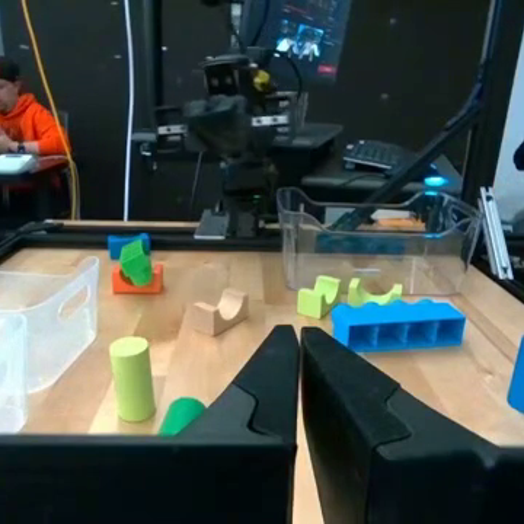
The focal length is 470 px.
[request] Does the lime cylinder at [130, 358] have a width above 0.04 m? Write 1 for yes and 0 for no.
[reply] 0
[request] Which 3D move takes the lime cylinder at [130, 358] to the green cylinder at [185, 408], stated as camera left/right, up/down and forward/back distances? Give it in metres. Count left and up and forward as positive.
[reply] (-0.042, -0.033, -0.011)
